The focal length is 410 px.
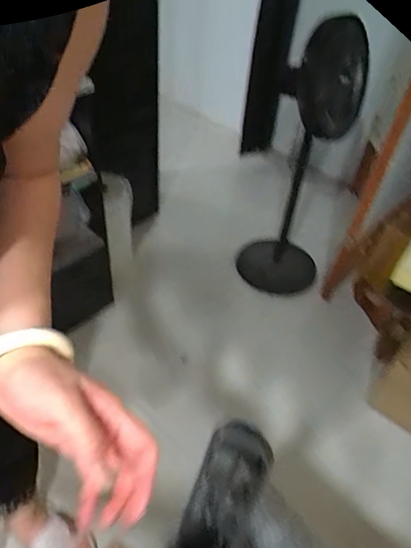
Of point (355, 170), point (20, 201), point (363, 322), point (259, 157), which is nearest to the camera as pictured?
point (20, 201)

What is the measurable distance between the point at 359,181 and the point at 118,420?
1.24 m

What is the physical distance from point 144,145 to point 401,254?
3.154 feet

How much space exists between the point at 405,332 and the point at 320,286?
37.6 cm

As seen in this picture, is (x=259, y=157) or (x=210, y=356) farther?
(x=259, y=157)

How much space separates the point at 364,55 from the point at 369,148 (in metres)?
0.34

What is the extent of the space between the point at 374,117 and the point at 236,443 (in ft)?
5.04

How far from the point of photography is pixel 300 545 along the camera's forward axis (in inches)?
14.80

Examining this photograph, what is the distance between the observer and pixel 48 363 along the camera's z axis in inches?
11.80

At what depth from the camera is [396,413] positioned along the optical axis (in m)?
1.16

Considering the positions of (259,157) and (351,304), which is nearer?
(351,304)

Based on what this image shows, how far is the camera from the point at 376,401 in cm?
118.6

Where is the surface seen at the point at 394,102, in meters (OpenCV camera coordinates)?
(0.637, -0.576, 1.393)

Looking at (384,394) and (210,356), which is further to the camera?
(210,356)

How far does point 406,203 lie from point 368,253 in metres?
0.19

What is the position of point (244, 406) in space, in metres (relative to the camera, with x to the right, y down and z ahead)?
(0.134, 0.452, 1.413)

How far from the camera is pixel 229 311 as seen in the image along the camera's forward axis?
1619 millimetres

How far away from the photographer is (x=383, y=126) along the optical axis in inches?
52.79

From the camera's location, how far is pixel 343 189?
143.9cm

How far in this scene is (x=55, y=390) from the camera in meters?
0.28

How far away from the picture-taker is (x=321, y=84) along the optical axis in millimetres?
1110

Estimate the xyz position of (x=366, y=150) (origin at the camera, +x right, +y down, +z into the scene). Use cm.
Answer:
(53.0, -40.7, 136.1)

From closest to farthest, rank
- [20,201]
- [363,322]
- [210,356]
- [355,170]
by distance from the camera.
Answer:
[20,201], [363,322], [355,170], [210,356]
